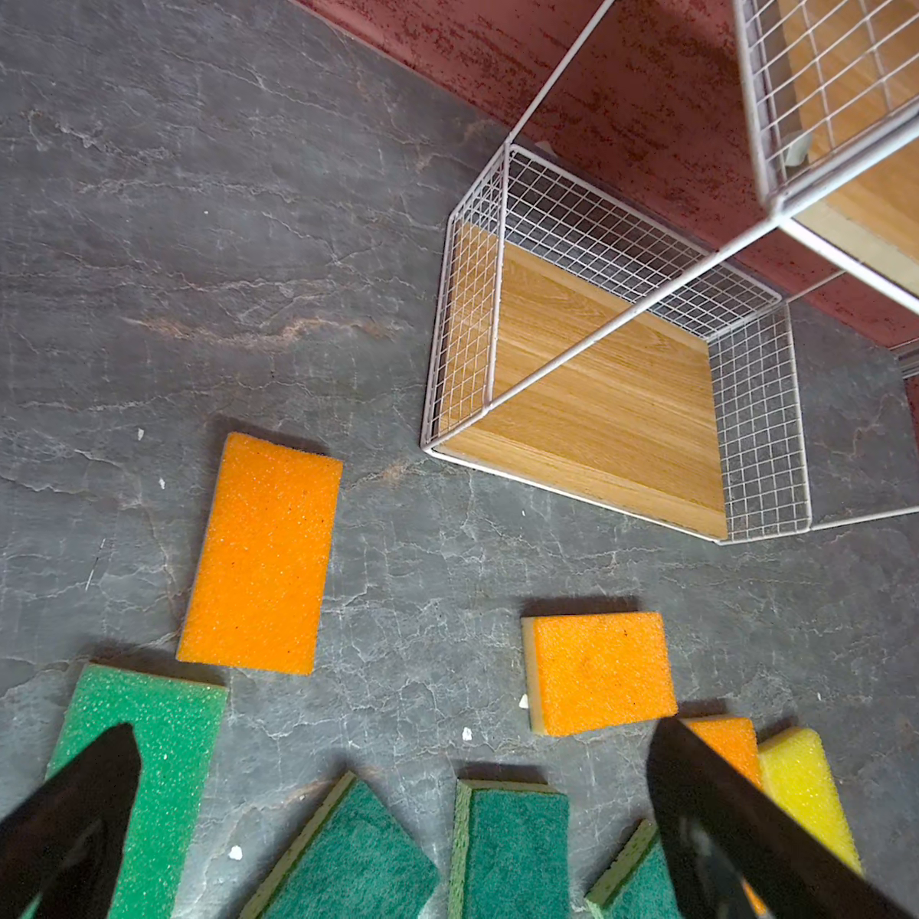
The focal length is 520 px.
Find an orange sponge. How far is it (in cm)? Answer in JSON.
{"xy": [253, 620], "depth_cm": 27.6}
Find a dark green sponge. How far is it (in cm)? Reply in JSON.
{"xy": [508, 866], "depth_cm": 29.6}
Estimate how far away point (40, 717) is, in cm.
24.5
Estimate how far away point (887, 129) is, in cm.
13.6
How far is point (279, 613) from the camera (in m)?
0.28
